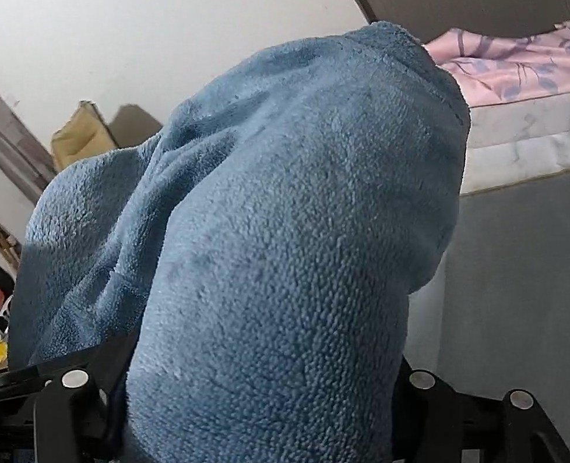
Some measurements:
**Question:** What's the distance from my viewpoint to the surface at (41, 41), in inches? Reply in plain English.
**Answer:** Along the camera's viewing axis, the surface at (41, 41) is 39.9 in out.

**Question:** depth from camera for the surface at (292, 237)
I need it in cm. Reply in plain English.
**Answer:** The depth of the surface at (292, 237) is 8.4 cm.

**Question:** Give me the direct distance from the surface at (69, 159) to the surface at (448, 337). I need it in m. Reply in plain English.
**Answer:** From the surface at (69, 159) to the surface at (448, 337) it is 1.462 m.

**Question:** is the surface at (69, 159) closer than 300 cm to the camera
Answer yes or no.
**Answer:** yes

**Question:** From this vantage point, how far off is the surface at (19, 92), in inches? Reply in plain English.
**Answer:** From the viewpoint of this photo, the surface at (19, 92) is 50.1 in away.

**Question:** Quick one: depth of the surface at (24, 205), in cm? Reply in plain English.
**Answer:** The camera is separated from the surface at (24, 205) by 222.6 cm.

